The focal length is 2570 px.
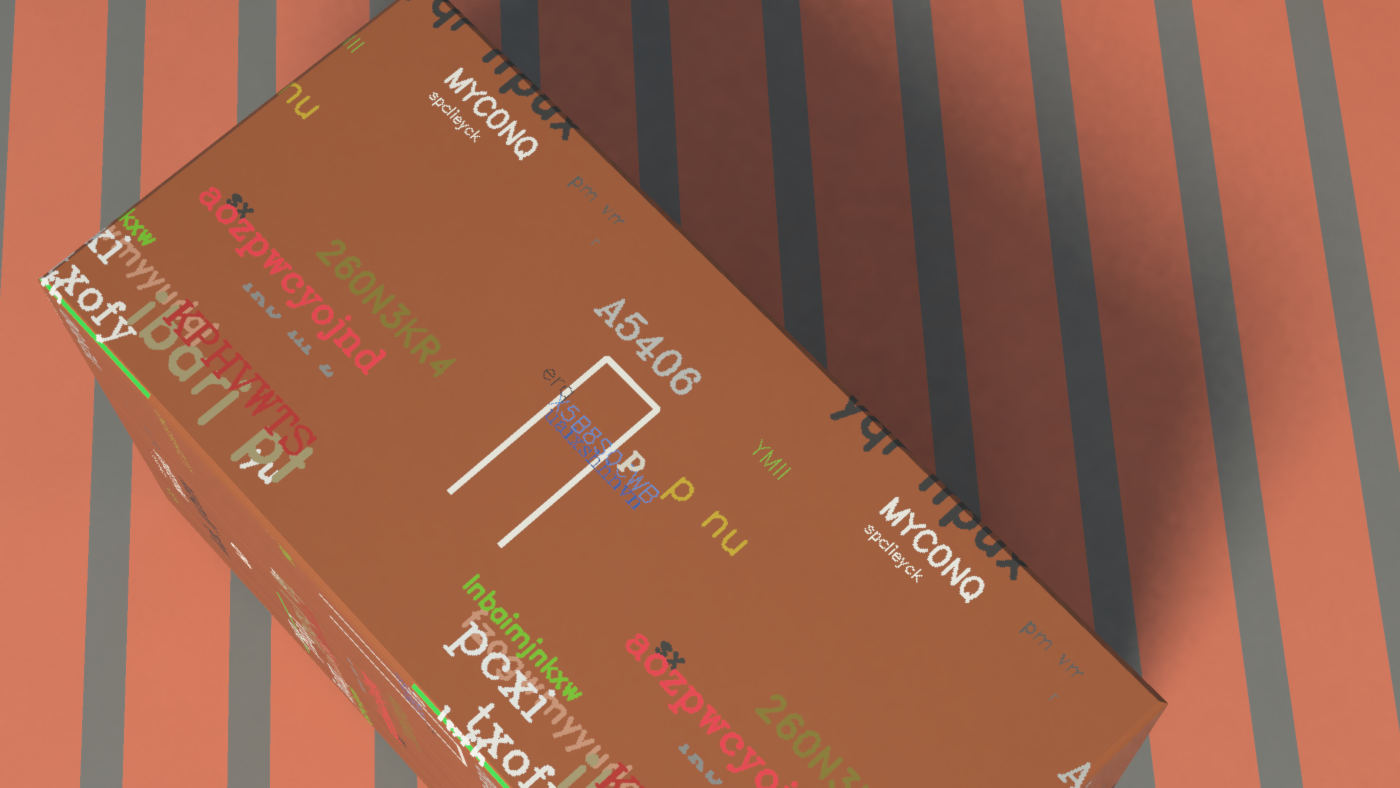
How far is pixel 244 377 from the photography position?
0.919 feet

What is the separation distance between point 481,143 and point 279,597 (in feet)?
0.218

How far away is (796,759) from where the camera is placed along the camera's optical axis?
264 mm

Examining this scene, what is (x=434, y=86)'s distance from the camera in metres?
0.293

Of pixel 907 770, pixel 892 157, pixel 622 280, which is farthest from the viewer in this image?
pixel 892 157

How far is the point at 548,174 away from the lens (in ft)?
0.948

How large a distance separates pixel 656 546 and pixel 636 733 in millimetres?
20

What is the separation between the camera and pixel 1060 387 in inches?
14.17

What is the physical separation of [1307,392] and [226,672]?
154 millimetres

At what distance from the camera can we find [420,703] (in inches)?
10.64

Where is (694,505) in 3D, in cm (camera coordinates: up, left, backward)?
(-1.2, 0.1, -27.4)

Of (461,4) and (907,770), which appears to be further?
(461,4)

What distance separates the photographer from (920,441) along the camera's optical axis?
14.06 inches

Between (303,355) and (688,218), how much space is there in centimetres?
10.0

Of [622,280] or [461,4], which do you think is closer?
[622,280]

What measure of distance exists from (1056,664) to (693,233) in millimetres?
120

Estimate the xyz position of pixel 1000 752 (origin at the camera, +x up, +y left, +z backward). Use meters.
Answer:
(-0.037, -0.031, -0.264)

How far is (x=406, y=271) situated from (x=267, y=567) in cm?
4.3

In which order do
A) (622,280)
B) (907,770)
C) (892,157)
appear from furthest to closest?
1. (892,157)
2. (622,280)
3. (907,770)

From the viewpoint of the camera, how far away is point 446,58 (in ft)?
0.966

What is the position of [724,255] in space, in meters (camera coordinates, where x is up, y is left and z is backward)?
(0.020, -0.004, -0.368)

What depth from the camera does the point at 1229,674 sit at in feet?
1.131

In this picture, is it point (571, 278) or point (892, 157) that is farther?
point (892, 157)
